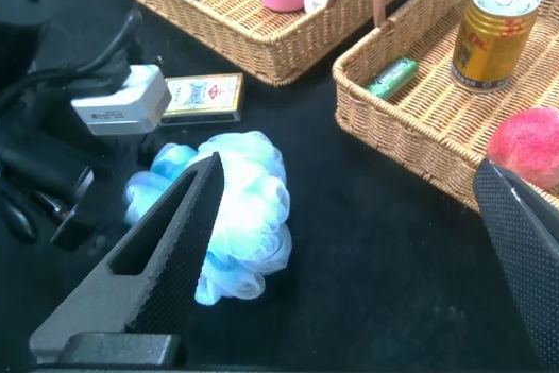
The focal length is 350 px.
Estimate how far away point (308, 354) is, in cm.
26.6
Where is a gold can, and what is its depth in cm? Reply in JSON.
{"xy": [498, 20], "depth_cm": 31.1}
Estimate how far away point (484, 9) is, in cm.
31.4
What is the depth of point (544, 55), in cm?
40.6
